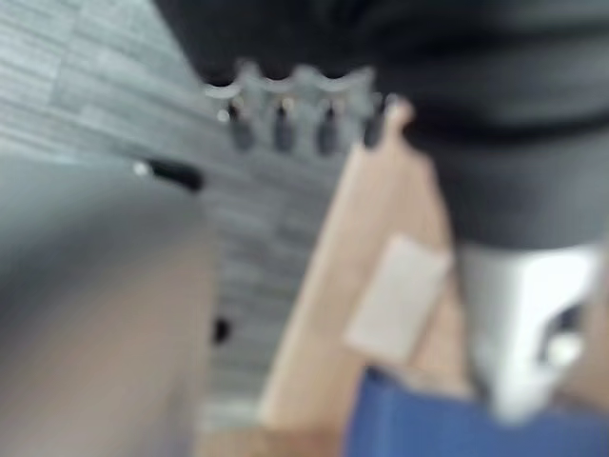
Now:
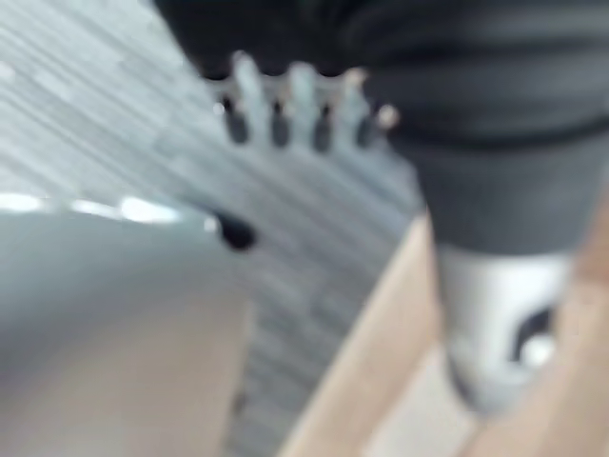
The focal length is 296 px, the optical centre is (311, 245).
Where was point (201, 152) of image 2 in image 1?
[107, 95]
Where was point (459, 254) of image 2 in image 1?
moved
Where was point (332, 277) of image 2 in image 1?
[290, 199]
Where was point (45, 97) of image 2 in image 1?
out of view
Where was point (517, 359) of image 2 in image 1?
moved
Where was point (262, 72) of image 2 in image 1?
on the gripper
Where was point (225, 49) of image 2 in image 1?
on the gripper
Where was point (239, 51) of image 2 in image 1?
on the gripper
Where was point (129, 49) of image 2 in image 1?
out of view
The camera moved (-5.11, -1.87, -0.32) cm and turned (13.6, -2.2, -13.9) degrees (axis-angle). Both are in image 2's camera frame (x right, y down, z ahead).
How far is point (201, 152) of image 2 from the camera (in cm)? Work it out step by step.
Same point in image 1: (107, 95)
Lens distortion: small
Corrected for the turn = (107, 95) rotated by (-13.6, 2.2, 13.9) degrees = (171, 140)
Shift in x = 171 - 201 = -30 px
Pixels from centre = 171 - 311 = -140 px
Depth = (focal length × move right - pixels from centre × move ahead) / shift = (296 × (-5.11) - (-140) × (-0.32)) / (-30) = (-1512.56 - 44.8) / (-30) = -1557.36 / (-30) = 51.9 cm
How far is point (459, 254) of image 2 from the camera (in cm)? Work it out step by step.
Same point in image 1: it moved, so can't triangulate
Depth ≈ 10.9 cm
